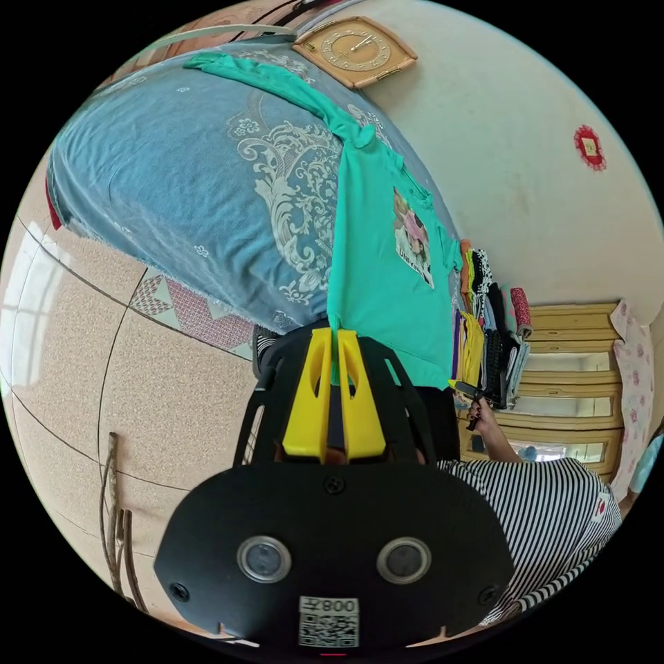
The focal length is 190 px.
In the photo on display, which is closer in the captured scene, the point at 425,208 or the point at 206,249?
the point at 206,249

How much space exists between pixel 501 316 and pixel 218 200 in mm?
1872

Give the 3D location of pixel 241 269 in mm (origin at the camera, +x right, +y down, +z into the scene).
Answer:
(-146, -108, 275)

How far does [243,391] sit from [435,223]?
46.60 inches

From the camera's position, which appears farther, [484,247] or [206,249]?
[484,247]

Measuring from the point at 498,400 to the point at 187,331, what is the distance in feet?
5.950

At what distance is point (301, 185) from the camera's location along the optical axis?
28.6 cm

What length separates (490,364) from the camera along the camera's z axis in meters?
1.099

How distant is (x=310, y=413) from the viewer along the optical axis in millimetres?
73

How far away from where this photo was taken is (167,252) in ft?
0.779

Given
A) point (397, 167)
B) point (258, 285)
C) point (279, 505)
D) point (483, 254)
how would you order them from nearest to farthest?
point (279, 505)
point (258, 285)
point (397, 167)
point (483, 254)

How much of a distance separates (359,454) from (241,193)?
0.322 meters

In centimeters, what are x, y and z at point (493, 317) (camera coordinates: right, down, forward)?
(134.9, -17.5, 131.4)

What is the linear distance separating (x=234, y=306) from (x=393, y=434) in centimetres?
41.8

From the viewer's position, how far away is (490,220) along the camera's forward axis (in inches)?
37.46

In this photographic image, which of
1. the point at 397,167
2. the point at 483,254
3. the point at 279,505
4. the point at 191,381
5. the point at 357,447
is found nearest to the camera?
the point at 279,505

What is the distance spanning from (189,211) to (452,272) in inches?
44.85

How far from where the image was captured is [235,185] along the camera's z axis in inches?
8.09

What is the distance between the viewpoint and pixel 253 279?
0.302 metres

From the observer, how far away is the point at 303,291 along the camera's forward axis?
32.6 cm

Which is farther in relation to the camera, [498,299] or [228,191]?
[498,299]

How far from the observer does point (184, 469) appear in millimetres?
589

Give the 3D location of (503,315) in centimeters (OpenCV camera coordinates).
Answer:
(140.7, -18.8, 124.0)
